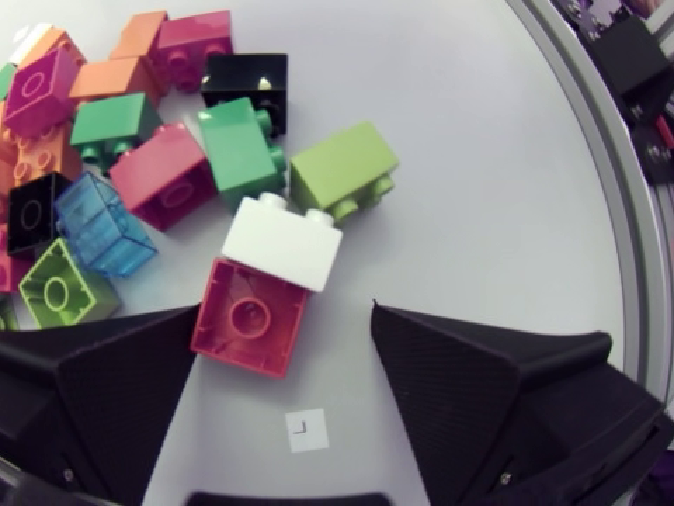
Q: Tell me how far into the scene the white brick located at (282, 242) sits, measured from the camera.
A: Looks like 91 millimetres.
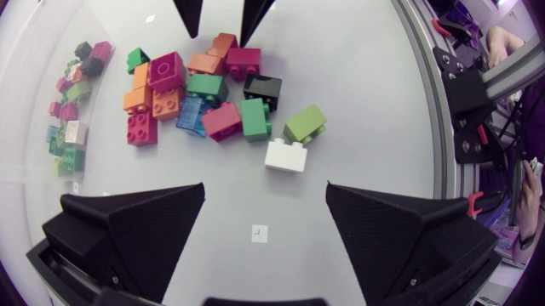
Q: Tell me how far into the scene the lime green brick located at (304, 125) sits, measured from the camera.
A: Looks like 157 millimetres.
